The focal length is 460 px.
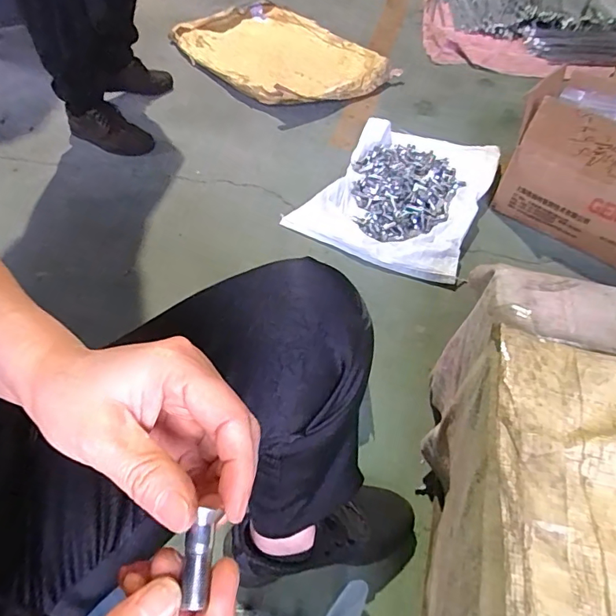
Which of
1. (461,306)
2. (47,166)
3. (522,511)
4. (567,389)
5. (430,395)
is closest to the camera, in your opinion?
(522,511)

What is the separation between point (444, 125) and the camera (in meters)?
1.351

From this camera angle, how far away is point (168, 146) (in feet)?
4.038

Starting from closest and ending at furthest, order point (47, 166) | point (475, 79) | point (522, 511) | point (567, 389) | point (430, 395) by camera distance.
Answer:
point (522, 511) < point (567, 389) < point (430, 395) < point (47, 166) < point (475, 79)

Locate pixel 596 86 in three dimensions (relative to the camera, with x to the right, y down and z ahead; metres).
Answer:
(0.648, -0.500, 1.036)

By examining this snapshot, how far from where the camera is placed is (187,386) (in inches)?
7.83

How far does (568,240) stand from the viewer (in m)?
1.040

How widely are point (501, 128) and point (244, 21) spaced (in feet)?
3.801

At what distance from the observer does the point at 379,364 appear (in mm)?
820

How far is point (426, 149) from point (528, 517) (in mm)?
1146

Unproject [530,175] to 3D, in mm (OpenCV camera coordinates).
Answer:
(483, -291, 1008)

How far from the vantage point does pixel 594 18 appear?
6.299ft

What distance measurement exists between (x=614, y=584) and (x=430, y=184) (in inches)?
36.56

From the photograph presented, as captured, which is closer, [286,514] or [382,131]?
[286,514]

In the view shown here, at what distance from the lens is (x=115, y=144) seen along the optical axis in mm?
1193

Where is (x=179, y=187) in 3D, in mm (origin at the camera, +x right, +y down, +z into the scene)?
(-324, -305, 1122)

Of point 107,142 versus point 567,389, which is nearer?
point 567,389

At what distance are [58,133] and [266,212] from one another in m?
0.694

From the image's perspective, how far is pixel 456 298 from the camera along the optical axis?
3.032ft

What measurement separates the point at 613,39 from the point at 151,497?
2391 millimetres

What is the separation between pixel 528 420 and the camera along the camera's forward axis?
0.396 metres

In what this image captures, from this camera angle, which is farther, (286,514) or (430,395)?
(430,395)

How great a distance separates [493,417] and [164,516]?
13.10 inches
